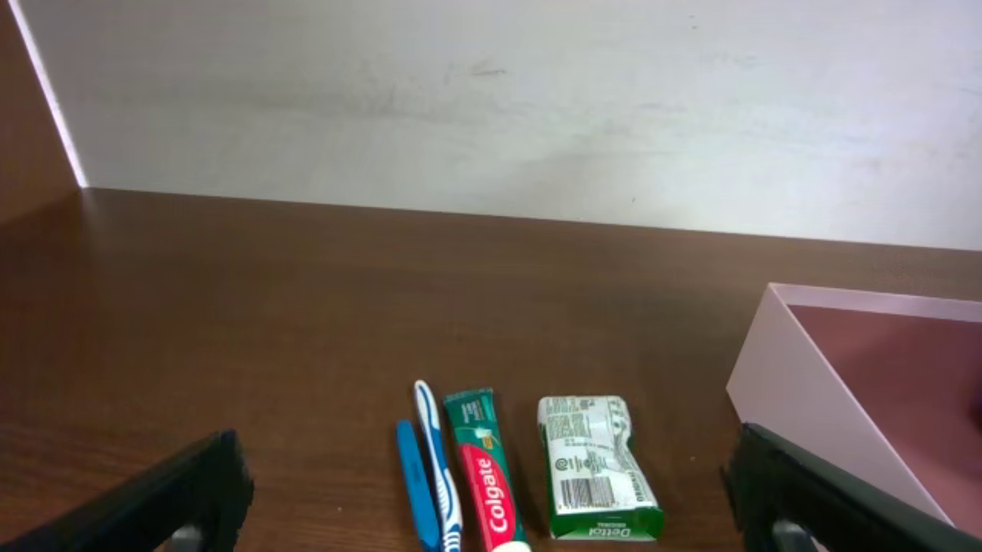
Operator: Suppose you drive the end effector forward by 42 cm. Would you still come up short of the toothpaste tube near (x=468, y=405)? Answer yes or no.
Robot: no
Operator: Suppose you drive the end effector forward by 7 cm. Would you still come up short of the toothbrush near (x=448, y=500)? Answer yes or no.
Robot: yes
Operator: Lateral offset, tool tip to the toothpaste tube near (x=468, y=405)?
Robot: 1.6 cm left
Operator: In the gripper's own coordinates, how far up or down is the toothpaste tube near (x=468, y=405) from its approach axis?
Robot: 14.7 cm down
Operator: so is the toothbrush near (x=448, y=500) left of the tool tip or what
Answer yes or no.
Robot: yes
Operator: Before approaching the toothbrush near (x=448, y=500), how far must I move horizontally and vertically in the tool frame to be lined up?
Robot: 2.3 cm left, then 15.0 cm down
